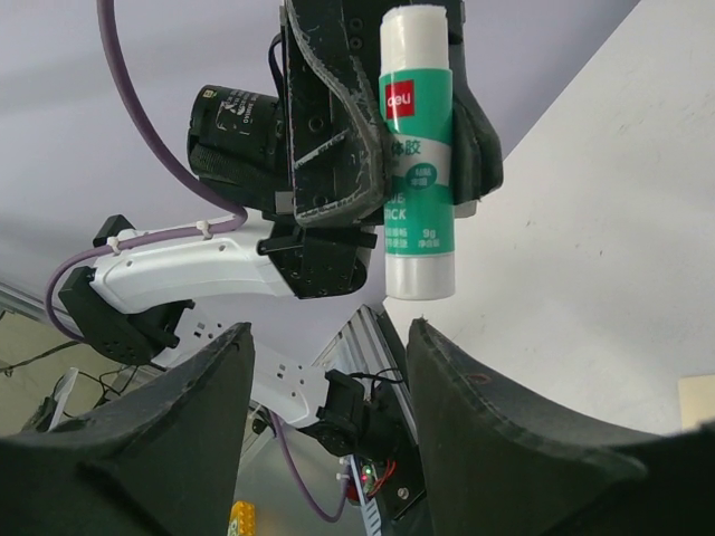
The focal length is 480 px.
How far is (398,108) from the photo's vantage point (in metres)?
0.125

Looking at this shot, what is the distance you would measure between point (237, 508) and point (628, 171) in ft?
2.615

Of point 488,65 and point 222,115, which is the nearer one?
point 222,115

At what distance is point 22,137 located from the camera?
67.0cm

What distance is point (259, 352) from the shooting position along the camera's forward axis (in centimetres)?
54.8

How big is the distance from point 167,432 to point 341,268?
263 mm

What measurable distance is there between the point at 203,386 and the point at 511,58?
793 millimetres

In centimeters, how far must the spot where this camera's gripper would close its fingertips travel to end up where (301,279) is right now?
19.7

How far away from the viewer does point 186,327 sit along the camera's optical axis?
1.616ft

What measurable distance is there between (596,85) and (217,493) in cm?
77.8

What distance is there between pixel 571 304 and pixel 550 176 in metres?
0.222

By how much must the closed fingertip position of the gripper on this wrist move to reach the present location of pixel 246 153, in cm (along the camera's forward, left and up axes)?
(12.7, 5.6, 8.5)

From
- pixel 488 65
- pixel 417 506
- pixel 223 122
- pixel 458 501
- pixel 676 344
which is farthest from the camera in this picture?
pixel 488 65

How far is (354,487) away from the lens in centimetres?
66.4

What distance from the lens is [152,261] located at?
0.389 m

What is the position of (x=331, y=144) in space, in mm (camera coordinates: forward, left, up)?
(180, 10, 46)

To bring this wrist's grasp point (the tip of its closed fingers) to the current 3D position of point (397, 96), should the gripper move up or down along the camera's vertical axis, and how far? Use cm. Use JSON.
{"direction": "up", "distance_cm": 6.3}

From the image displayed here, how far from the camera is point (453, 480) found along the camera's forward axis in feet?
0.302

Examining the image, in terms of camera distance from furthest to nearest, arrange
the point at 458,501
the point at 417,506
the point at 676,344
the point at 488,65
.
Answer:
the point at 488,65, the point at 417,506, the point at 676,344, the point at 458,501

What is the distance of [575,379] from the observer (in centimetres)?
48.9

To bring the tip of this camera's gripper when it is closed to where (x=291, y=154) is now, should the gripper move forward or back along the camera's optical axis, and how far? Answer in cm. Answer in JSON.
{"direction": "forward", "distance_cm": 4.5}

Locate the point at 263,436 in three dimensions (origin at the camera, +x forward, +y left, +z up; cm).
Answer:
(96.0, 19.1, -33.9)

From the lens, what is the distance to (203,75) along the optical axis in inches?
26.59

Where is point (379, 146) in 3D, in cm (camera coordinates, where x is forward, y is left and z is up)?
(12.5, -0.6, 3.1)

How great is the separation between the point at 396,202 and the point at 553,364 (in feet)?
1.485

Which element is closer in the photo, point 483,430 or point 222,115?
point 483,430

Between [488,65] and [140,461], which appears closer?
[140,461]
